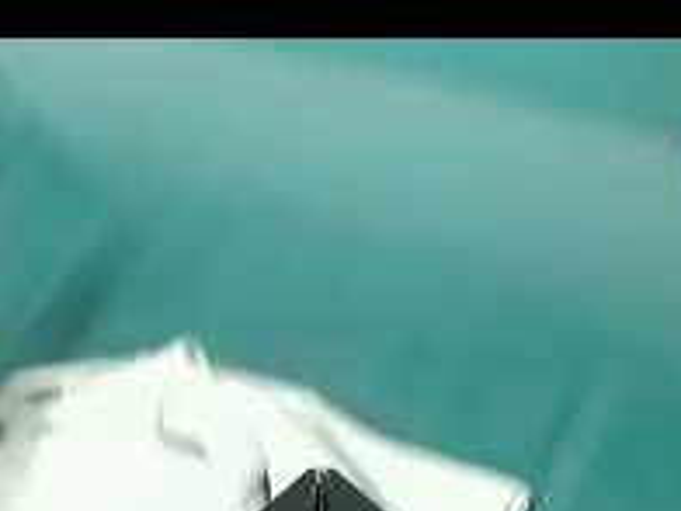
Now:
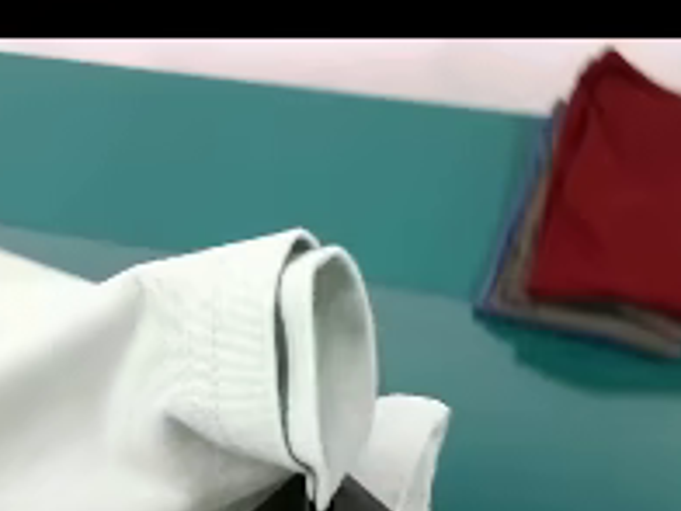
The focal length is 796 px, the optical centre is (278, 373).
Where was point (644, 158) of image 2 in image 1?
out of view
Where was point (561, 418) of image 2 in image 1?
out of view
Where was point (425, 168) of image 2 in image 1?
out of view
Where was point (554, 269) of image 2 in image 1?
out of view
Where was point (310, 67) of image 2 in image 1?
out of view
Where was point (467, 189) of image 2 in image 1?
out of view
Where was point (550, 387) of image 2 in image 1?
out of view
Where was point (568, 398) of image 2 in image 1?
out of view
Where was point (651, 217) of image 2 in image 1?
out of view
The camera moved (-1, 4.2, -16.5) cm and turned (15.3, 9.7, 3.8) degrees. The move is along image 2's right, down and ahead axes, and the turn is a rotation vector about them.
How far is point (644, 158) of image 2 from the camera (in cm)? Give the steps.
In image 1: out of view, so can't triangulate
Depth ≈ 68.0 cm
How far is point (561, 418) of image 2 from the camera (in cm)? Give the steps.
In image 1: out of view, so can't triangulate
Depth ≈ 63.8 cm
